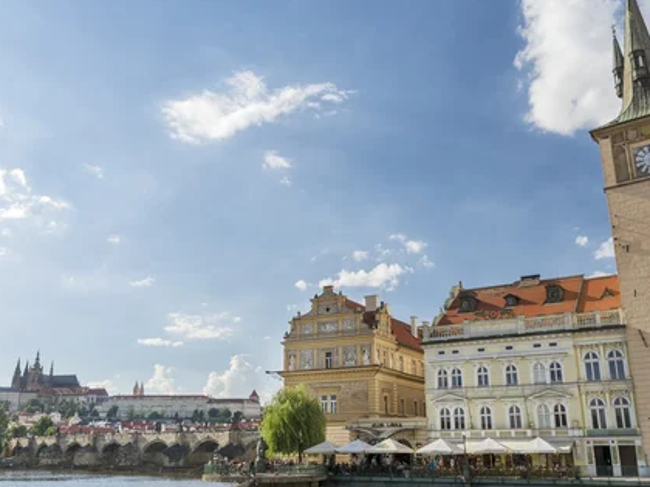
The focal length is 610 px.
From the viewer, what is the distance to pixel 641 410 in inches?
1354

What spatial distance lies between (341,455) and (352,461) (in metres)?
3.20

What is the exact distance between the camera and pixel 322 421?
4249cm

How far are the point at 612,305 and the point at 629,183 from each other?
300 inches

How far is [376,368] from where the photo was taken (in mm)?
46820

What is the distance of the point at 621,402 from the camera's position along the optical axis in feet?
116

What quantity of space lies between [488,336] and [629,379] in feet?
27.5

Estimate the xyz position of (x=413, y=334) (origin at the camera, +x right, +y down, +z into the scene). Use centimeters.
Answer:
(849, 875, 5853)

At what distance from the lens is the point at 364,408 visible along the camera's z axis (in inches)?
1834

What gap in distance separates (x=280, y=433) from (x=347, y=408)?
813 centimetres

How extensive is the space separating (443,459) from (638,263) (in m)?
16.8

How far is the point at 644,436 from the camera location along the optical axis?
3402cm

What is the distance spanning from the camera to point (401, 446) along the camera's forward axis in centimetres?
3662

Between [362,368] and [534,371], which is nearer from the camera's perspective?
[534,371]

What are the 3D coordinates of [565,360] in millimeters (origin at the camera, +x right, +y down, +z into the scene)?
(14552, 7141, 37178)

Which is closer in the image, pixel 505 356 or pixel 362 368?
pixel 505 356

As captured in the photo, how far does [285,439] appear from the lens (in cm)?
4063

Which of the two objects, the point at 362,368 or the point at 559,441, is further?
the point at 362,368

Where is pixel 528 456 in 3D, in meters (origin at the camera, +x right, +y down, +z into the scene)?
(12.31, 12.94, 36.98)

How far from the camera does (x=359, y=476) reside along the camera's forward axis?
121 ft

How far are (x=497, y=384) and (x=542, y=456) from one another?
491 centimetres
